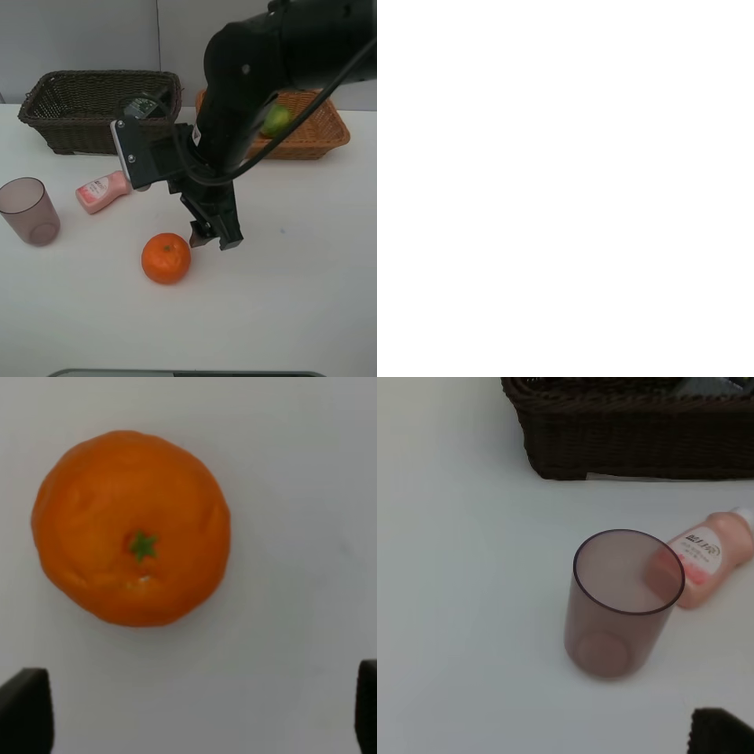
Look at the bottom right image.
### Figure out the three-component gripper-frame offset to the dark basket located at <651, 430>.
Right: 118 mm, then up: 22 mm, then forward: 384 mm

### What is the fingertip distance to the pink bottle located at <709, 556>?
339 mm

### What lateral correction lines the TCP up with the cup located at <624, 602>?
Right: 78 mm

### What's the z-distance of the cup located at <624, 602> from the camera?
383 mm

